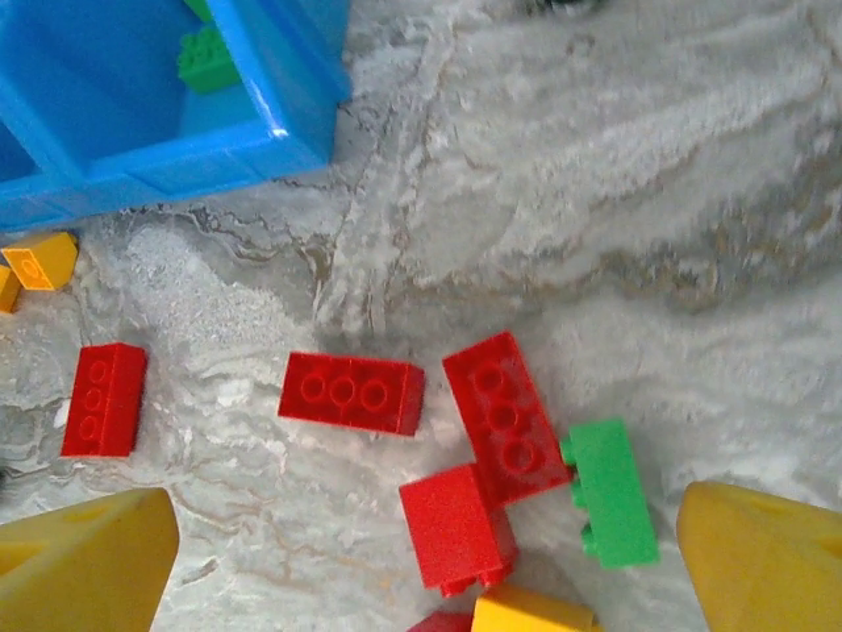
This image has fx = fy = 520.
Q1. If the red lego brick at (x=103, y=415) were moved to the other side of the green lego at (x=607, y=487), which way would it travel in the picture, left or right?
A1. Right.

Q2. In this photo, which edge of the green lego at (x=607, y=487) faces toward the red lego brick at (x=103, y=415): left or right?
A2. Left.

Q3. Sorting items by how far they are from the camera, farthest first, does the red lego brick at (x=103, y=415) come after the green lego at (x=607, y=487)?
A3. No.

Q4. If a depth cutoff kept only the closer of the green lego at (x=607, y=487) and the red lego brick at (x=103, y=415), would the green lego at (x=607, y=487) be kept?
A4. Yes.

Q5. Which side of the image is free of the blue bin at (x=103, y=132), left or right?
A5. Right.

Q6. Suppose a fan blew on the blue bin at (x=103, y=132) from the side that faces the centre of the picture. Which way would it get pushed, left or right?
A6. Left.

